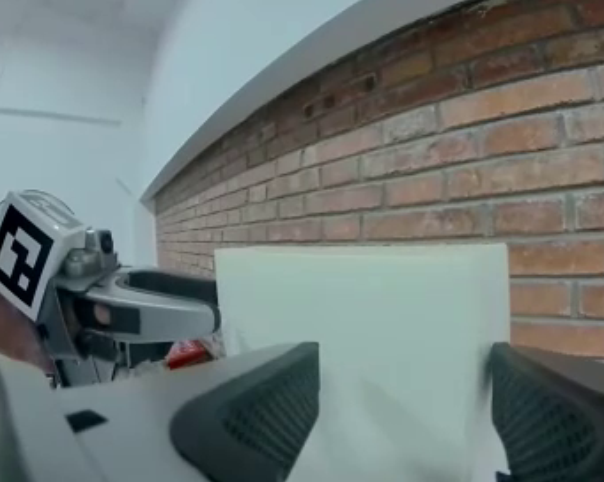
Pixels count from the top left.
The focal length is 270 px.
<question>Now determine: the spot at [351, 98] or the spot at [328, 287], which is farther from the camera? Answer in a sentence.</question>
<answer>It's the spot at [351, 98].</answer>
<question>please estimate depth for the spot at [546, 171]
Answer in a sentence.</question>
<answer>The camera is 24.2 cm from the spot at [546, 171].</answer>
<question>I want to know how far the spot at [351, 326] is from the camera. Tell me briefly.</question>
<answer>10.1 cm, roughly.</answer>
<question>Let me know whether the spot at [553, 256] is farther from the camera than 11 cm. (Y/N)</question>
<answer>Y.</answer>
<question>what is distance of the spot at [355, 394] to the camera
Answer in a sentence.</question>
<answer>I'd estimate 10.2 cm.</answer>
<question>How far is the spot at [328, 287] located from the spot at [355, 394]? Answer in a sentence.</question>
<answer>It comes to 4.5 cm.</answer>
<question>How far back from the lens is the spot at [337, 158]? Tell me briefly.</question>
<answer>56.3 cm from the camera.</answer>
